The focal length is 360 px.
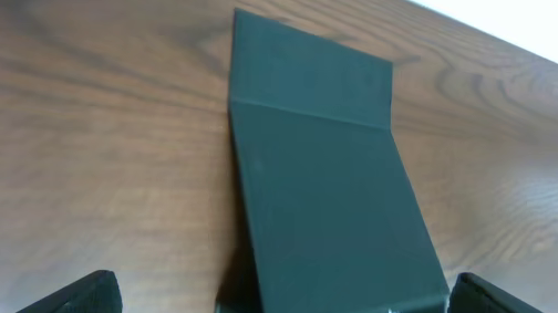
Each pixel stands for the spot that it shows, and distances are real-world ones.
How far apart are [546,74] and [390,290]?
1.999 feet

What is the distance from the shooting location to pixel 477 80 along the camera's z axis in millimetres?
519

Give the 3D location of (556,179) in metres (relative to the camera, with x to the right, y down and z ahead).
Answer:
(0.530, 0.045, 0.675)

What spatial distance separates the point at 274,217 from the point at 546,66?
26.30 inches

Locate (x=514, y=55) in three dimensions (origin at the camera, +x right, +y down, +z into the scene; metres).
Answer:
(0.386, -0.165, 0.585)

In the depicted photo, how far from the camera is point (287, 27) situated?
1.088ft

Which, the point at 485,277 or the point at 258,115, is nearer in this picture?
the point at 258,115

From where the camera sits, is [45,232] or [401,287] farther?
[401,287]

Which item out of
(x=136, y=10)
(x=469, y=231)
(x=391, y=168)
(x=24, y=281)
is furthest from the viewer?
(x=469, y=231)

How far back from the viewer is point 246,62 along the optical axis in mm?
307

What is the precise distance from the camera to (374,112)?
394 mm

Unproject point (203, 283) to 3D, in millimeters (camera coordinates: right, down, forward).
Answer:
(-60, 101, 282)

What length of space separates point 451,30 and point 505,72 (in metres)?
0.157

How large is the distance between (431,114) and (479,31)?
0.181 m

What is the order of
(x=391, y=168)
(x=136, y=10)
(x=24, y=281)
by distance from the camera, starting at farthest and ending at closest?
(x=391, y=168)
(x=136, y=10)
(x=24, y=281)

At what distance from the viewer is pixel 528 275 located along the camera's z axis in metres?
0.604

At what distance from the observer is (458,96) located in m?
0.490

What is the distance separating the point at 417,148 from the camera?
43.8cm

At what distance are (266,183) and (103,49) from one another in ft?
0.483

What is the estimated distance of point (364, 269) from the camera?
27.8cm

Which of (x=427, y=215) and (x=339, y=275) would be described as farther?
(x=427, y=215)

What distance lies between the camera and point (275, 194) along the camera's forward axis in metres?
0.274

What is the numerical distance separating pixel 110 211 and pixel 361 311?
19.1 centimetres
